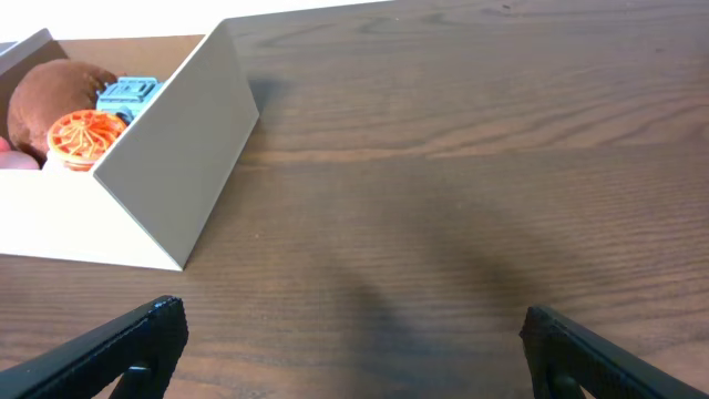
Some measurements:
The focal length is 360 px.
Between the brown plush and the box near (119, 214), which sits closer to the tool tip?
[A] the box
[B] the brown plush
[A] the box

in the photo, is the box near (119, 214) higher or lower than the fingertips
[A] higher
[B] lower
[A] higher

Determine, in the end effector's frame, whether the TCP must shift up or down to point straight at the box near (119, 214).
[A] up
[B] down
[B] down

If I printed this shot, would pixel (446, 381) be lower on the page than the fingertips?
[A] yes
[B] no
[A] yes

